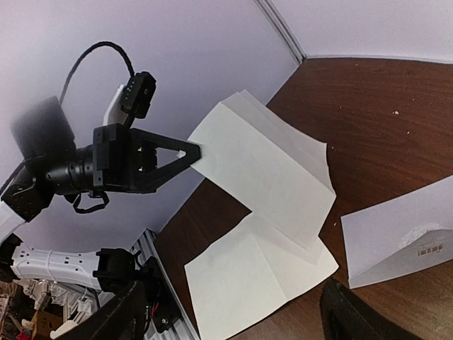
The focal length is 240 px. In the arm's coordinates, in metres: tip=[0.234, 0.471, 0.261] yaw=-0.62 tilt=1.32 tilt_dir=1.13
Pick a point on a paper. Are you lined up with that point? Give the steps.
Paper: pixel (398, 237)
Spot straight below the gripper: (349, 332)
Gap right in the image ≈ 0.096 m
Gap up in the image ≈ 0.096 m
Image right, in the arm's axes = (cos(yaw), sin(yaw)) = (cos(-0.62), sin(-0.62)) = (0.814, -0.581)
Image up, in the arm's axes = (-sin(yaw), cos(yaw)) = (0.581, 0.814)
Move = gap right * image right + gap up * image up = 0.096 * (0.814, -0.581) + 0.096 * (0.581, 0.814) = (0.134, 0.022) m
Goal = tip + move = (0.234, 0.471) + (0.134, 0.022) = (0.368, 0.493) m
Distance to move = sqrt(0.134^2 + 0.022^2) = 0.136 m
Lined up (within 0.02 m)? 0.136 >= 0.02, so no
